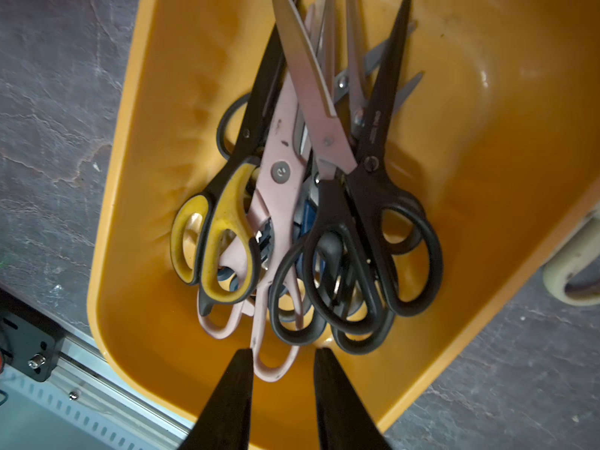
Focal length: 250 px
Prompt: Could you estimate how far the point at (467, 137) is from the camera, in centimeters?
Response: 14.4 centimeters

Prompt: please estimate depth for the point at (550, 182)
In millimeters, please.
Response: 101 millimeters

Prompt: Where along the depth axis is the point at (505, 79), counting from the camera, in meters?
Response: 0.129 meters

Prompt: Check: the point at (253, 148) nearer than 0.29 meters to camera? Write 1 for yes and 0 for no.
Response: 1

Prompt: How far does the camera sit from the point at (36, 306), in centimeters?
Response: 21.5 centimeters

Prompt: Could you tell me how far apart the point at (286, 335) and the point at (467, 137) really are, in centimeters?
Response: 14.3 centimeters

